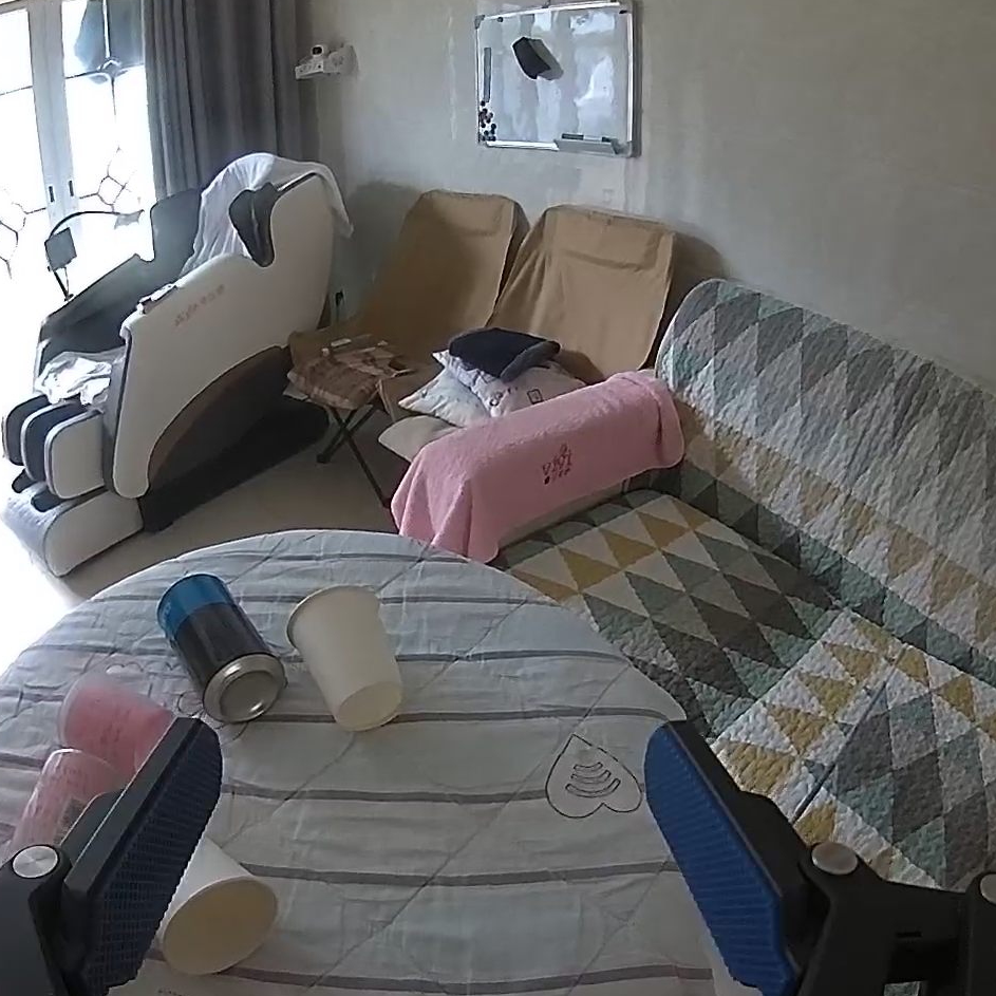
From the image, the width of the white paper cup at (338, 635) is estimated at 2.3 in.
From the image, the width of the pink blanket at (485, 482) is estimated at 7.8 in.
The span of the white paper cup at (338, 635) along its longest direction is 4.1 in.
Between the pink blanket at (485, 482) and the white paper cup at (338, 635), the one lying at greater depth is the pink blanket.
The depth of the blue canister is 17.1 in.
